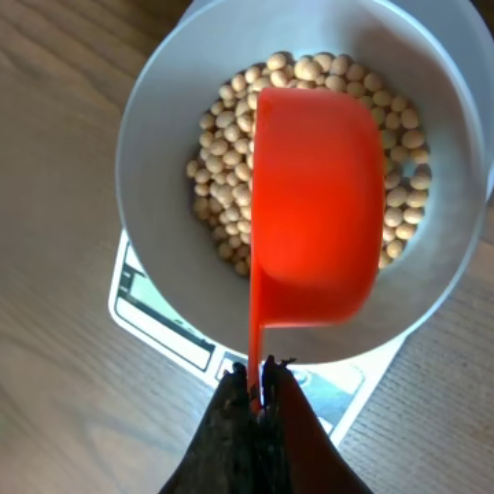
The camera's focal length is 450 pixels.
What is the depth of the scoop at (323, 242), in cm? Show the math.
True span: about 3.1 cm
Edges: (252, 241), (381, 243)
Span in the image = sqrt((381 - 252)^2 + (243 - 241)^2) = 129 px
Depth = focal length * true span / span in the image = 450 * 3.1 / 129 = 10.8 cm
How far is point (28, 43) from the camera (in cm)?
27.0
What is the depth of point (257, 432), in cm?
7.2
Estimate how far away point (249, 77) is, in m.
0.168
